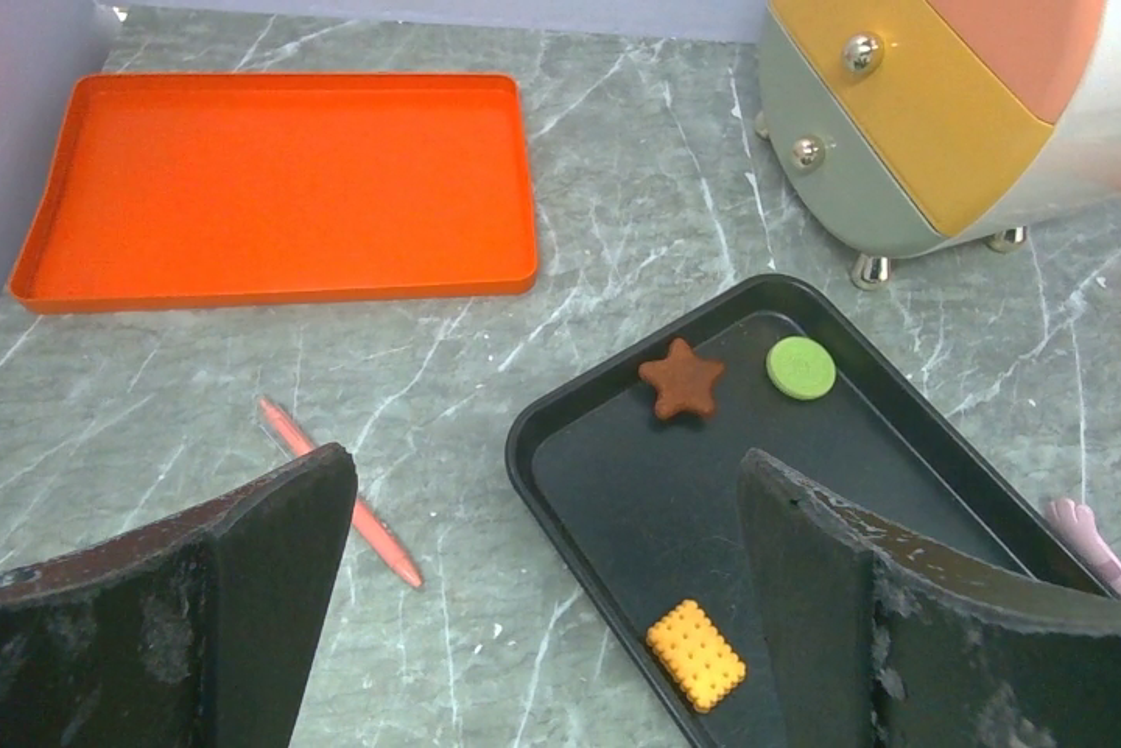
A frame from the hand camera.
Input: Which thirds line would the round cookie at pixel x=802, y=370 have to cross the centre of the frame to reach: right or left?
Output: left
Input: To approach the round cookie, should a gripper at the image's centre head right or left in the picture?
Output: right
